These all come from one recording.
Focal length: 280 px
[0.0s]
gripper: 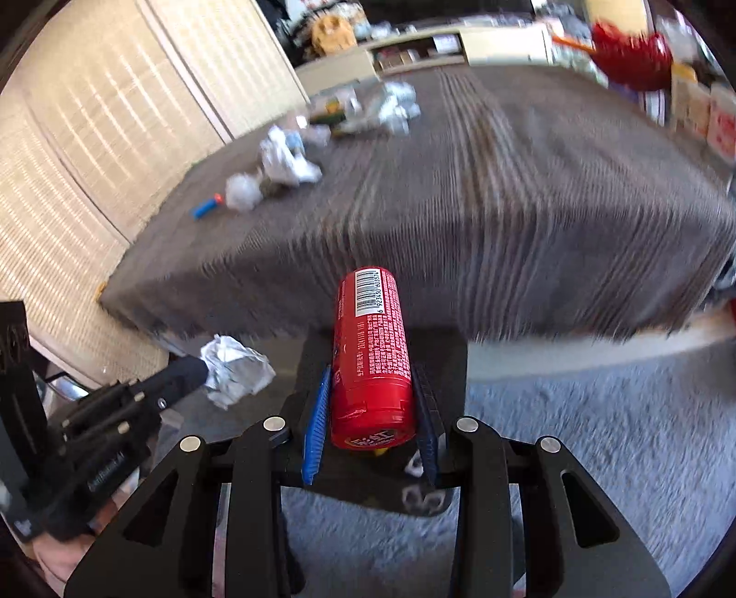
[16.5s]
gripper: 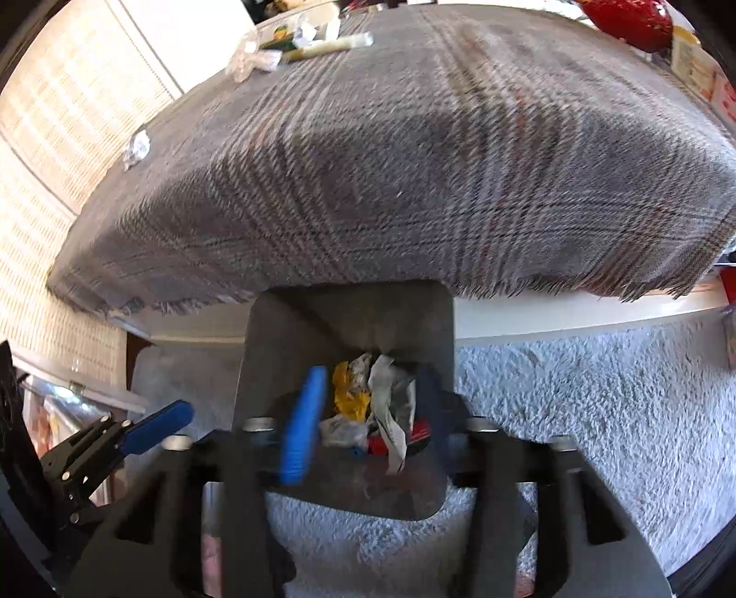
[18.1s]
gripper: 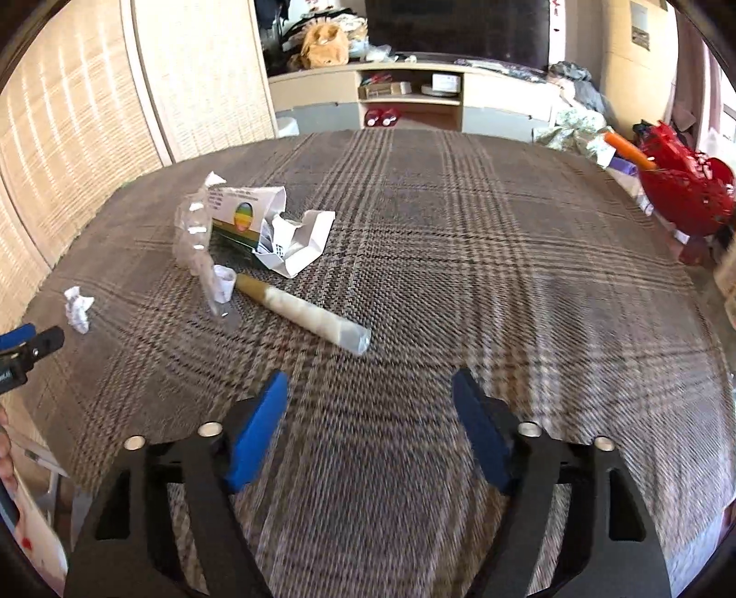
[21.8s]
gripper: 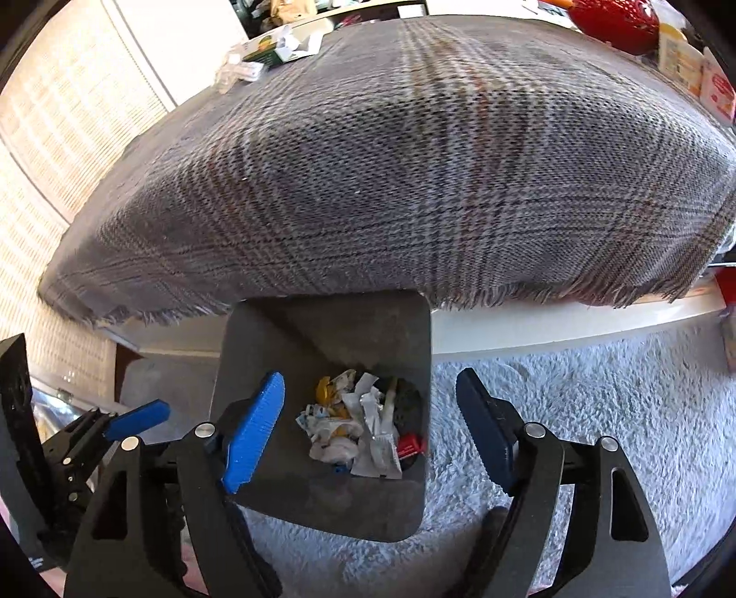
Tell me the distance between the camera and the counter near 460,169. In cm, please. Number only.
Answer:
10.8
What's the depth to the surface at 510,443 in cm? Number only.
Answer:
6.6
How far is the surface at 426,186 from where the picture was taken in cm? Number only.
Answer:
11.8
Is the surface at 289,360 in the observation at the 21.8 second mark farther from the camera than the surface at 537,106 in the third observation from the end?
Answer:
yes
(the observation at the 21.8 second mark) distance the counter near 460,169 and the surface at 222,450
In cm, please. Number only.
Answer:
13.8
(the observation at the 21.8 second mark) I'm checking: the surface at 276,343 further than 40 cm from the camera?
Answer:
no
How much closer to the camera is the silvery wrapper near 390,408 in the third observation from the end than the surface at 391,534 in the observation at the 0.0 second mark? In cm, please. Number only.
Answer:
16.0
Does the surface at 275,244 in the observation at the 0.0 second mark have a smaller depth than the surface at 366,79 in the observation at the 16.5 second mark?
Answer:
no
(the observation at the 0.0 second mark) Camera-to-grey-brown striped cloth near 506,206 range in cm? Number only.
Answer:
15.0
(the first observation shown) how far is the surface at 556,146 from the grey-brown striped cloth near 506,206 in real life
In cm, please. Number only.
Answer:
10.1
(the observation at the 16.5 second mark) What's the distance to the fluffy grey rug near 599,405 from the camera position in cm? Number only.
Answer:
31.8
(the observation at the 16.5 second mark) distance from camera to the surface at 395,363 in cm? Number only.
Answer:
21.3
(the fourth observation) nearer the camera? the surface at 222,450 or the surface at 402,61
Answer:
surface at 222,450
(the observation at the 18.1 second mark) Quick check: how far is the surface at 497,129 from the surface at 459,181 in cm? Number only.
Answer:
122.6
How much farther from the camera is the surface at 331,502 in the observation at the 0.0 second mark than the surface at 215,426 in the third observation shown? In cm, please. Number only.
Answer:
34.9
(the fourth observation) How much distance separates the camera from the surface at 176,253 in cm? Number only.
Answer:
16.9
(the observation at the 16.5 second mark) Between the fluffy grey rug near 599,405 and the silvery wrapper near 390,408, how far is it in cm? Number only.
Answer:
38.4
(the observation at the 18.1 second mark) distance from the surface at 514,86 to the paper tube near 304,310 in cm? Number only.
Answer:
142.7
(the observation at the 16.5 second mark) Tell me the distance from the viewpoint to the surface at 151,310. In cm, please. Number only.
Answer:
30.0
